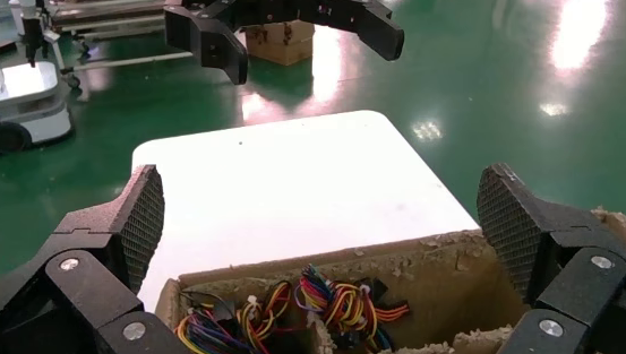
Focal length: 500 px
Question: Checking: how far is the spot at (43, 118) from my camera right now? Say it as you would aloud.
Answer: one hundred ninety-one centimetres

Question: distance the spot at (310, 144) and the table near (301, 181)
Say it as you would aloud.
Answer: thirteen centimetres

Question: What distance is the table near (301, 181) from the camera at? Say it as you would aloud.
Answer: ninety-one centimetres

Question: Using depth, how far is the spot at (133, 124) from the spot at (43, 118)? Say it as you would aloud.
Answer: thirty-five centimetres

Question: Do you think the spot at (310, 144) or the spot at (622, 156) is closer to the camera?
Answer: the spot at (310, 144)

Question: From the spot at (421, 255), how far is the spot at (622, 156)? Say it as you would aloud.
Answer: one hundred seventy-three centimetres

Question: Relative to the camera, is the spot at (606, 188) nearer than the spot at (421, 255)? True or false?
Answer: false

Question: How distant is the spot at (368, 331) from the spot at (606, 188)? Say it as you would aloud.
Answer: one hundred sixty-one centimetres

